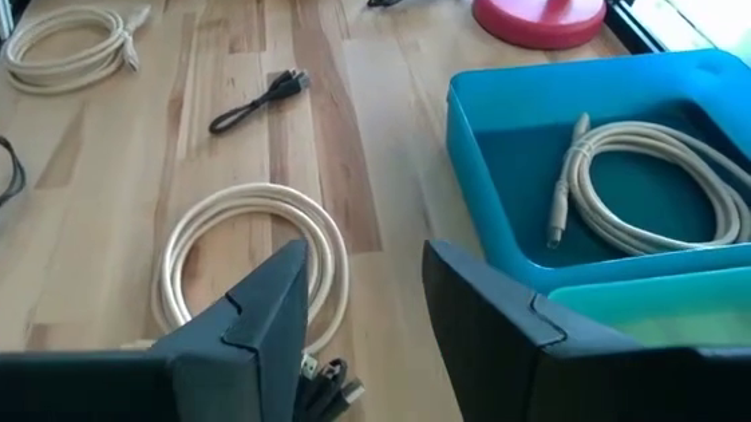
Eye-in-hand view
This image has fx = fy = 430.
Vertical direction in the photo, the blue bin at pixel 517,106 to the teal bin at pixel 680,308: down.
Moving the teal bin at pixel 680,308 over to the blue bin at pixel 517,106 requires a horizontal shift in the frame to the left.
